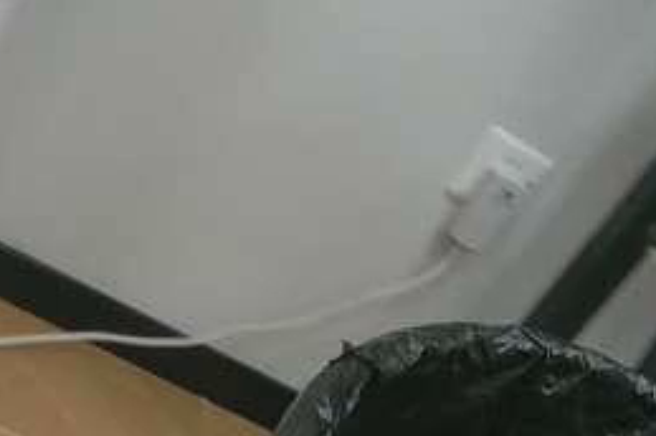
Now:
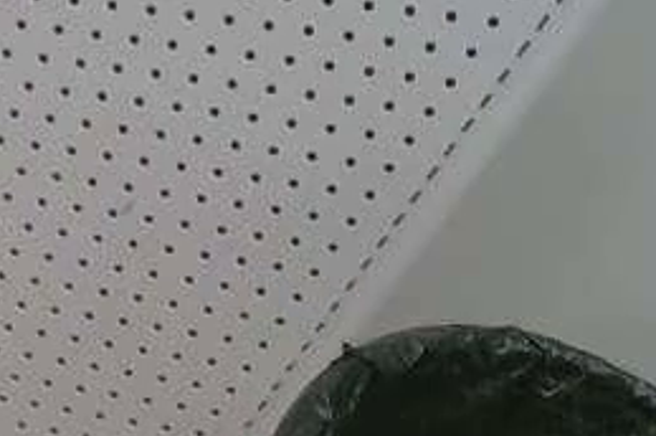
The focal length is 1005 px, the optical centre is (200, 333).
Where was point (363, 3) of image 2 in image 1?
out of view
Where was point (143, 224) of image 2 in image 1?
out of view
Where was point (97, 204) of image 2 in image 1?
out of view
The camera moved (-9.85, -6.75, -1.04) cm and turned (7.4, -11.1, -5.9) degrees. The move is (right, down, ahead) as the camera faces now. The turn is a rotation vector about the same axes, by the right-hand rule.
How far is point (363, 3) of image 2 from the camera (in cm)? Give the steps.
In image 1: out of view, so can't triangulate
Depth by eye ≈ 45.8 cm
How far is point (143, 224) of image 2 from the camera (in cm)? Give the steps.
In image 1: out of view, so can't triangulate
Depth by eye ≈ 51.2 cm
